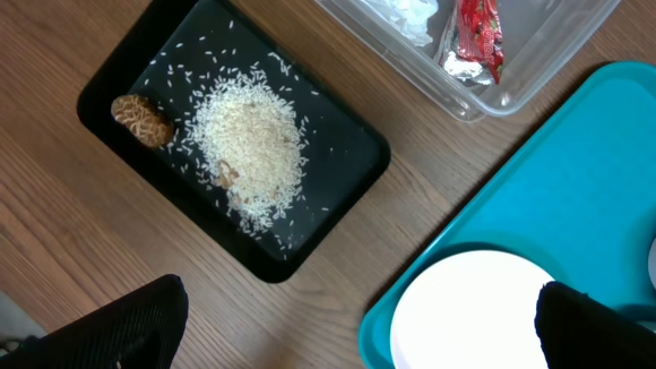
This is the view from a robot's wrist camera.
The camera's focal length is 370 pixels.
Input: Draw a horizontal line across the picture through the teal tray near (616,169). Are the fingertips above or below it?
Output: below
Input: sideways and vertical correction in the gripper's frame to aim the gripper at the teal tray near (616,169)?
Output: right: 25.7 cm; down: 9.2 cm
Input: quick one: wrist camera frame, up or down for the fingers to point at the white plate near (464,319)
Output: down
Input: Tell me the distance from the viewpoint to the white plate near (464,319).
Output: 38.8 cm
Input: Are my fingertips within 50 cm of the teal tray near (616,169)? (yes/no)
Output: yes
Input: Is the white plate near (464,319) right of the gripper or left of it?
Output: right
